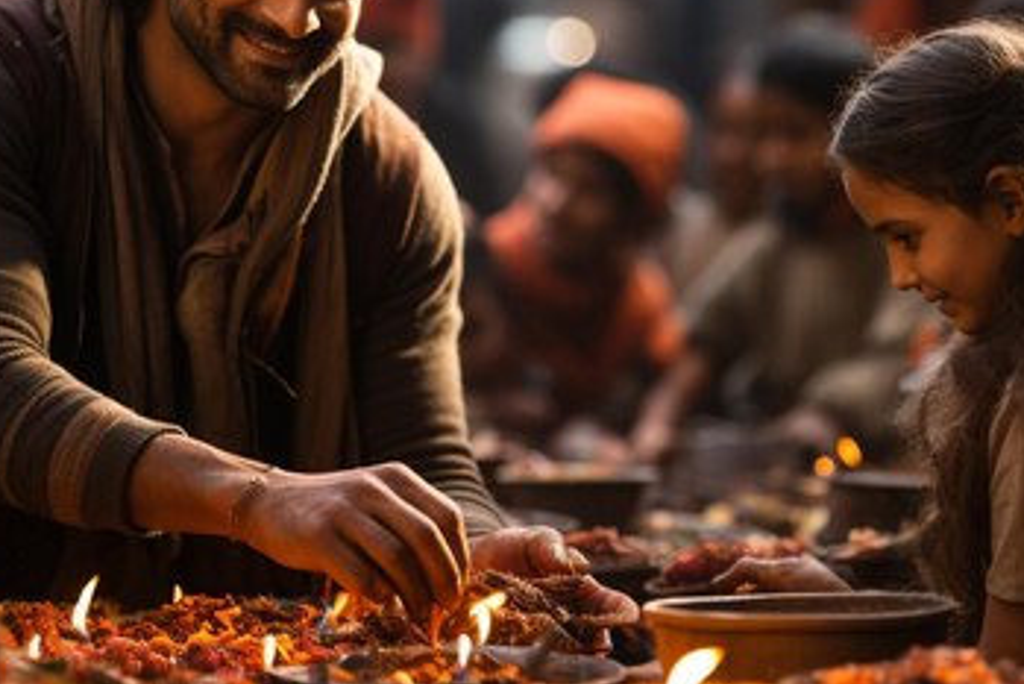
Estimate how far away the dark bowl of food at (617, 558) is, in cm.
503.1
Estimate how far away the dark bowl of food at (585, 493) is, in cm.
634.0
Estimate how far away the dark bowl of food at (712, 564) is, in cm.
465.2
